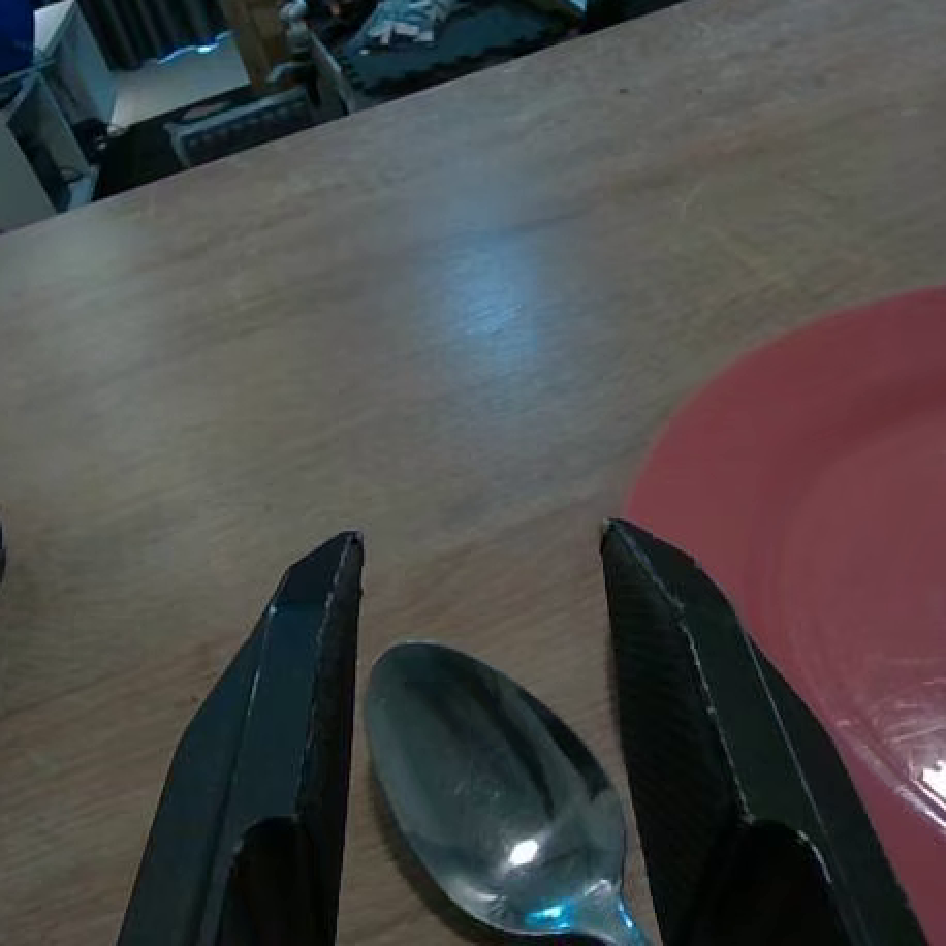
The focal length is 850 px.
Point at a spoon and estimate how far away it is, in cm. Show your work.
Pixel: (498, 792)
Edges: (424, 872), (584, 745)
Apparent size = √((584 − 424)² + (872 − 745)²) = 204 px
Physical size ≈ 3.8 cm
Distance = focal length × physical size / apparent size = 850 × 3.8 / 204 = 15.8 cm
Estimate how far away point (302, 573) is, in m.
0.10
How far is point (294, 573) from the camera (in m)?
0.10
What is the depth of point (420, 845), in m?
0.16
